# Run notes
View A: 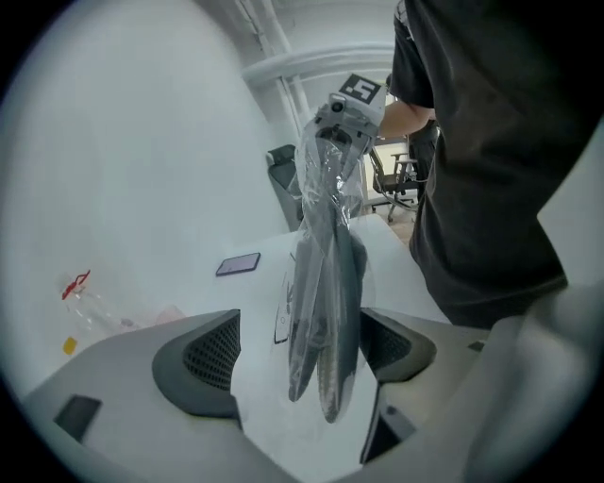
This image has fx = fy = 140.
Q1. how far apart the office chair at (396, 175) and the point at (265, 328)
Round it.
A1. Somewhere around 200 cm.

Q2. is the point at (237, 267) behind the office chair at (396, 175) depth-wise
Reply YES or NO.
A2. NO.

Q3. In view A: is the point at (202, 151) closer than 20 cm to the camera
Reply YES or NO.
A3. NO.

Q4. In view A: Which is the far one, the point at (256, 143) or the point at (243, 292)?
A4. I'd go with the point at (256, 143).

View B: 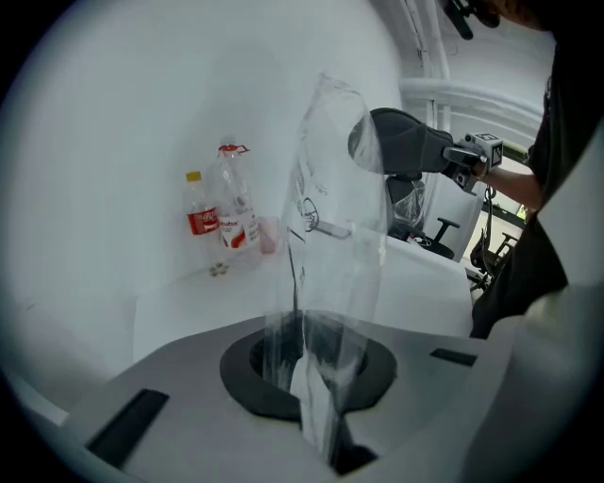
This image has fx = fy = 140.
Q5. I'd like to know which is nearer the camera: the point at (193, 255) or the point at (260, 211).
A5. Looks like the point at (193, 255).

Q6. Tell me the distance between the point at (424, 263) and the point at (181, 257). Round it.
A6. My estimate is 68 cm.

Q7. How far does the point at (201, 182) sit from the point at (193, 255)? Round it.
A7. Straight line: 17 cm.

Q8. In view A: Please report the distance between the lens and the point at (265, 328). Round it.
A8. The point at (265, 328) sits about 26 cm away.

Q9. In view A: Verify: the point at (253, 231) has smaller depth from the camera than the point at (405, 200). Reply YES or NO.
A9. YES.

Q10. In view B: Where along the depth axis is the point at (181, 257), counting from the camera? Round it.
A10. Approximately 28 cm.

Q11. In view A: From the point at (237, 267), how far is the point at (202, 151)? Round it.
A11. roughly 49 cm

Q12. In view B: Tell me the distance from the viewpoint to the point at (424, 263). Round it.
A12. That's 37 cm.

